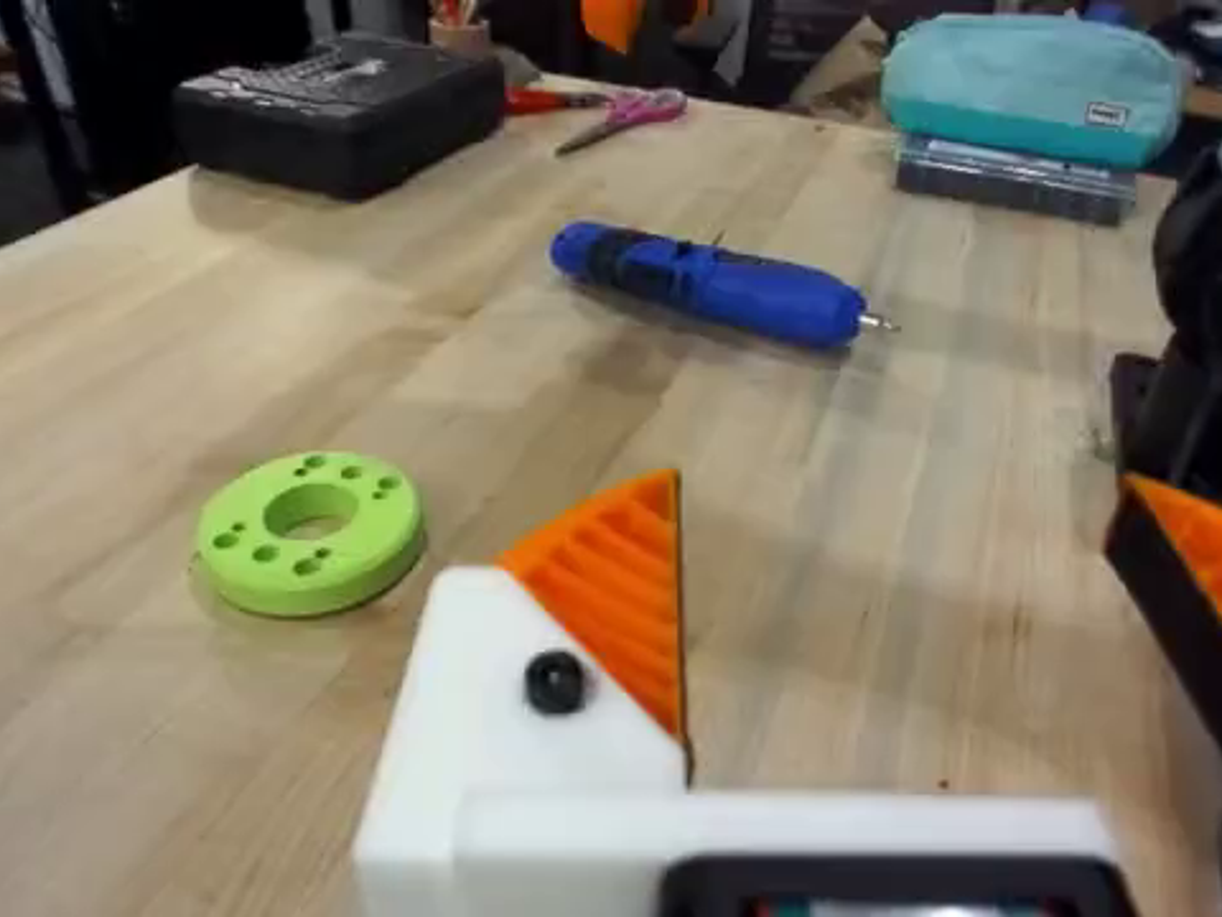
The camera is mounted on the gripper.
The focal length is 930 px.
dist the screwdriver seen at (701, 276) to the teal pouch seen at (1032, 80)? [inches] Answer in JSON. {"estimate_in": 14.8}
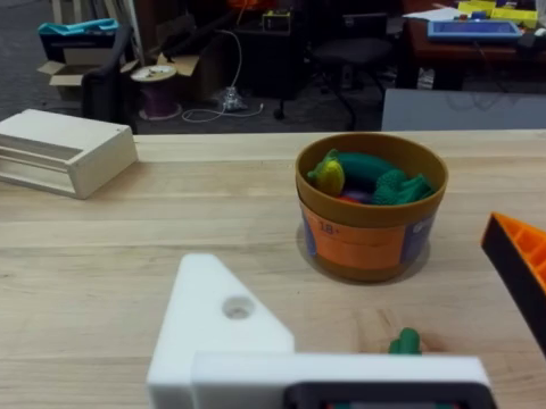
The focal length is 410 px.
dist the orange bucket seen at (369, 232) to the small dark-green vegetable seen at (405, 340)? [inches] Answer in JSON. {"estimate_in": 3.5}
